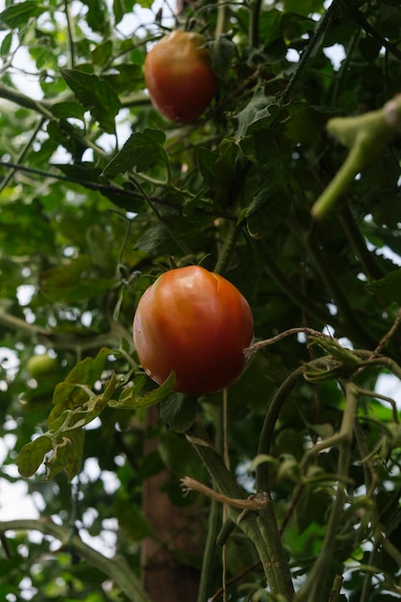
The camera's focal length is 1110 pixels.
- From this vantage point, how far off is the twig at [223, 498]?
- Close to 0.557 metres.
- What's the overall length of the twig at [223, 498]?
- My estimate is 0.046 metres.
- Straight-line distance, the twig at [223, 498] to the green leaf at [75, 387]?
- ~0.162 metres
